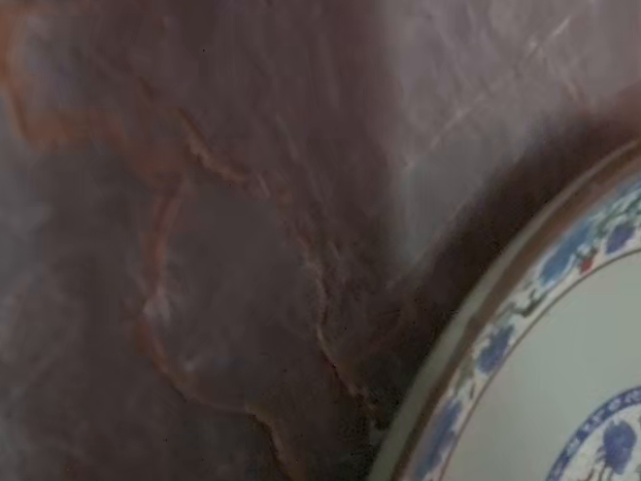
the point at <291, 376> depth (from camera) = 91 mm
farther from viewpoint the point at <298, 395> vs the point at <628, 367> = the point at <628, 367>
farthest of the point at <575, 411> and the point at <229, 150> = the point at <575, 411>
the point at <298, 395> to the point at <229, 150> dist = 33 mm
the point at <218, 84> distance from lens = 81 mm
